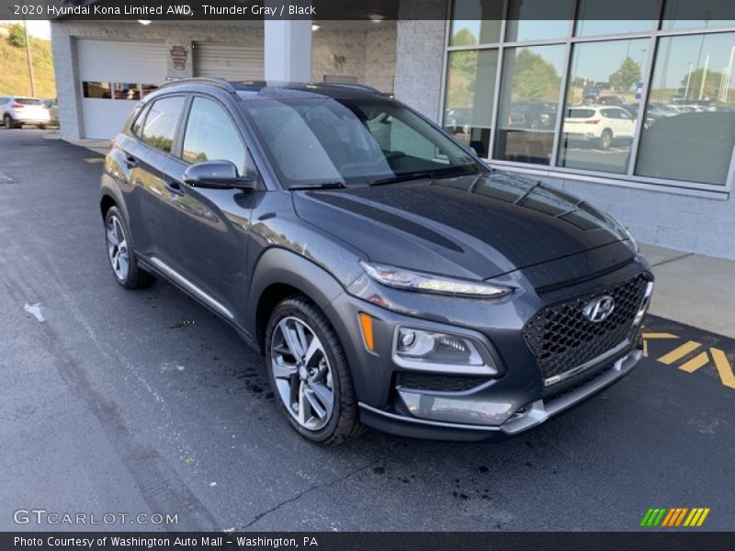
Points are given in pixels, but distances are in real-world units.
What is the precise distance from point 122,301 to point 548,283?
12.7ft

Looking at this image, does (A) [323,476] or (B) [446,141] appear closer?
(A) [323,476]

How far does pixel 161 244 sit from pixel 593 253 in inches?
118

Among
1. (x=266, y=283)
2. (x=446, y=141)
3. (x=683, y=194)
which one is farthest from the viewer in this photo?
(x=683, y=194)

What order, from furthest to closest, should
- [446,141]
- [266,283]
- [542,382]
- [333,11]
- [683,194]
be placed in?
[333,11]
[683,194]
[446,141]
[266,283]
[542,382]

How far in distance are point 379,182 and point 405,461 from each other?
5.11 ft

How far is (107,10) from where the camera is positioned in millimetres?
18047

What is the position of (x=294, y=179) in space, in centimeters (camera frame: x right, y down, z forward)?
(-41, -53, 316)

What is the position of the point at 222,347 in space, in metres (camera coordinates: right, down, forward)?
(-1.04, 0.52, 4.10)

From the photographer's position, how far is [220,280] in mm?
3473

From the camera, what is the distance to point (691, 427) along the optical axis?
126 inches

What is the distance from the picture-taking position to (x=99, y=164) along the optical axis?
14.6m

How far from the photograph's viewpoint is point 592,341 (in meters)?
2.67

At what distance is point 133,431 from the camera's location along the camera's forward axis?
306cm

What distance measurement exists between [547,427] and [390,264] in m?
1.46

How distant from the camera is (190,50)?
19.6m

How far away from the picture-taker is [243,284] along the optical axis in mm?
3238

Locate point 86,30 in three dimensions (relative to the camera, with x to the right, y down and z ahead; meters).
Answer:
(-9.91, -8.64, 20.08)

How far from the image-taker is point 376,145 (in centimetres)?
367

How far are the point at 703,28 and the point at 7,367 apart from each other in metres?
7.70

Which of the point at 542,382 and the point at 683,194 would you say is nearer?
the point at 542,382

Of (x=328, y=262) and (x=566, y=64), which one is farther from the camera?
(x=566, y=64)

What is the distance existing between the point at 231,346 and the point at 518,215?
7.52 feet
